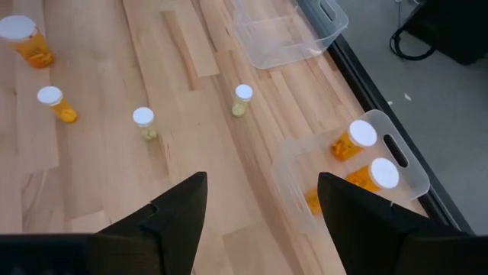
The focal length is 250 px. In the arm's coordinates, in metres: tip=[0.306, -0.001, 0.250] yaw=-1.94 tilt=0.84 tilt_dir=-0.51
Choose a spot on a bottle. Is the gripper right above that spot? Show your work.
Bottle: pixel (49, 95)
Going straight down, the gripper lands at: (220, 238)
Error right in the picture ≈ -0.235 m
Error up in the picture ≈ 0.164 m
Picture right, in the arm's axes = (cos(yaw), sin(yaw)) = (cos(-1.94), sin(-1.94)) = (-0.361, -0.933)
Picture up, in the arm's axes = (-sin(yaw), cos(yaw)) = (0.933, -0.361)
Move = error right × picture right + error up × picture up = -0.235 × (-0.361, -0.933) + 0.164 × (0.933, -0.361) = (0.238, 0.160) m
New position = tip + move = (0.306, -0.001) + (0.238, 0.160) = (0.544, 0.159) m
Length of the move = √(0.238² + 0.160²) = 0.287 m
Lined up (within 0.02 m)? 0.287 ≥ 0.02, so no
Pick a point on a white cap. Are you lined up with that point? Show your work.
White cap: pixel (383, 171)
Going straight down, the gripper lands at: (220, 238)
Error right in the picture ≈ 0.227 m
Error up in the picture ≈ 0.087 m
Picture right, in the arm's axes = (cos(yaw), sin(yaw)) = (cos(-1.94), sin(-1.94)) = (-0.361, -0.933)
Picture up, in the arm's axes = (-sin(yaw), cos(yaw)) = (0.933, -0.361)
Move = error right × picture right + error up × picture up = 0.227 × (-0.361, -0.933) + 0.087 × (0.933, -0.361) = (-0.001, -0.243) m
New position = tip + move = (0.306, -0.001) + (-0.001, -0.243) = (0.305, -0.244) m
Length of the move = √((-0.001)² + (-0.243)²) = 0.243 m
Lined up (within 0.02 m)? 0.243 ≥ 0.02, so no
